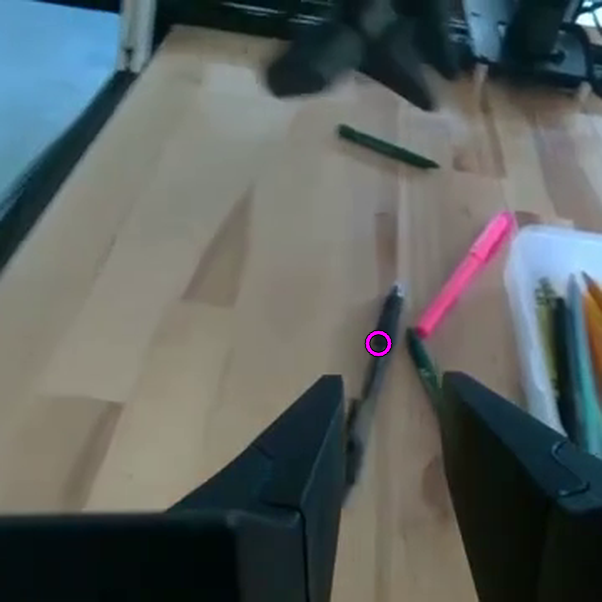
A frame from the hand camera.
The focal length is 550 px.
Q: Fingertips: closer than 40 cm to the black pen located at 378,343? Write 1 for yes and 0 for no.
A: 1
